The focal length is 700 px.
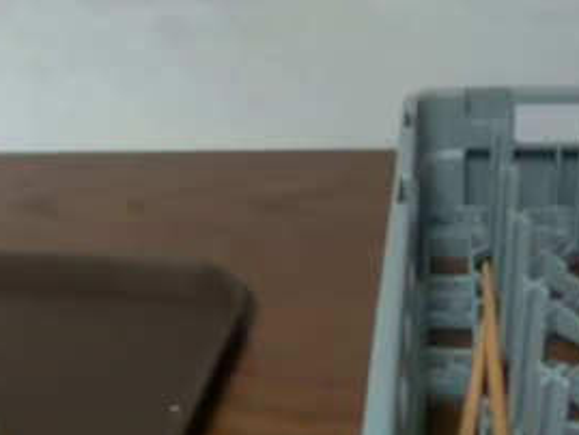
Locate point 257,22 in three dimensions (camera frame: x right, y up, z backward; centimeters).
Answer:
(-2.6, 16.6, -59.4)

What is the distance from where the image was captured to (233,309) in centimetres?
42.6

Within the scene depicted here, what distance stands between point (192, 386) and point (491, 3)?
0.381m

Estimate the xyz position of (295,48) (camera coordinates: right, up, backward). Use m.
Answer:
(0.007, 0.145, -0.599)

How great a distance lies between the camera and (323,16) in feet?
1.907

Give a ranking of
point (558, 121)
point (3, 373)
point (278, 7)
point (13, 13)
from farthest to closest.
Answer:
point (13, 13) > point (278, 7) > point (558, 121) > point (3, 373)

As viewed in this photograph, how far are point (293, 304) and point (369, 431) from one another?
23.3 centimetres

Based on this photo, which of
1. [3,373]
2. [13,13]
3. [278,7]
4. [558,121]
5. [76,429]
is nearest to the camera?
[76,429]

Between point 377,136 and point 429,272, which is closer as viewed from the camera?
point 429,272

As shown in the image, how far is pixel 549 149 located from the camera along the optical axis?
18.24 inches

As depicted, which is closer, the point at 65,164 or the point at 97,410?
the point at 97,410

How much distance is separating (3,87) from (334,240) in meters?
0.372

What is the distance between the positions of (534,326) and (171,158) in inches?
17.38

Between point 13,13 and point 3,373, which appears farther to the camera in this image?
point 13,13

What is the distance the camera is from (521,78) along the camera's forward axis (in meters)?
0.575

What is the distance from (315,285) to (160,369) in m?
0.115

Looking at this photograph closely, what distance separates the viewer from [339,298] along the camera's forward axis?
437 millimetres

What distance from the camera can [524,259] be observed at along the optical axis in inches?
13.32

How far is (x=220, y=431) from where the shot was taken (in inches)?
13.78

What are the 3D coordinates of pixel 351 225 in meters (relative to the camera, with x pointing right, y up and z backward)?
(0.047, -0.005, -0.518)

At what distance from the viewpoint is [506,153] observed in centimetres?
46.5

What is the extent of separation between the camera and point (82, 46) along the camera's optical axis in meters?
0.634

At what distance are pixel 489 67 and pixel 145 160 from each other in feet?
1.046
